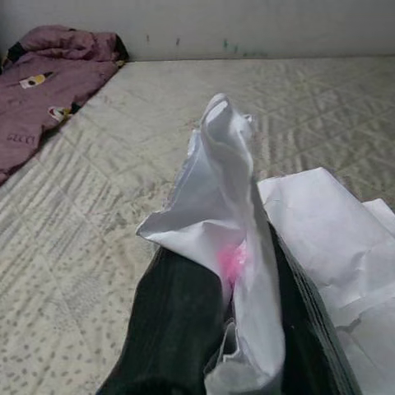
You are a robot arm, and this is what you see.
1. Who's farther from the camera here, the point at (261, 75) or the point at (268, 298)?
The point at (261, 75).
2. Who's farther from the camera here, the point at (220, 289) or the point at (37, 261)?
The point at (37, 261).
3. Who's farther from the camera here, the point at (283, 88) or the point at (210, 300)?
The point at (283, 88).
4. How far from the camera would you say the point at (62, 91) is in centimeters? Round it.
Roughly 100 cm.
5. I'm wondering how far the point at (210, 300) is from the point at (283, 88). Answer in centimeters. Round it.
Roughly 100 cm.
